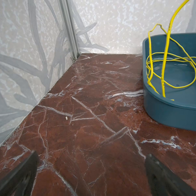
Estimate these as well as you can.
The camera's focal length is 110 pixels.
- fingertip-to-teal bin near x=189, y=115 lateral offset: right 5 inches
